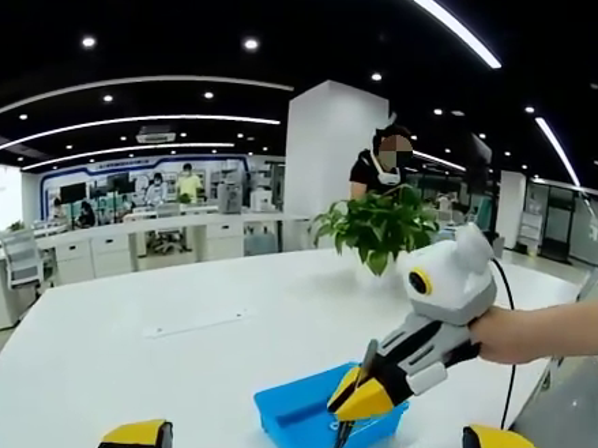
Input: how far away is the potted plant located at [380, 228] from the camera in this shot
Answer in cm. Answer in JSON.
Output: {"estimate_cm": 76.3}
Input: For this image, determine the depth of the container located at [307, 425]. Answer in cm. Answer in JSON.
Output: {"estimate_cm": 30.8}
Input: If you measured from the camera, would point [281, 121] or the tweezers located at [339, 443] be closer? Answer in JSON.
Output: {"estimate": "tweezers located at [339, 443]"}
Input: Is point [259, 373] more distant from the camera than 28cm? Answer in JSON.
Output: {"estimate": true}
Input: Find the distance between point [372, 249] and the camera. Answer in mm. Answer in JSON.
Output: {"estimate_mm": 819}
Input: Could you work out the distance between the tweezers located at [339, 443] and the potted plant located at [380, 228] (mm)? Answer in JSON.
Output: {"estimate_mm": 624}
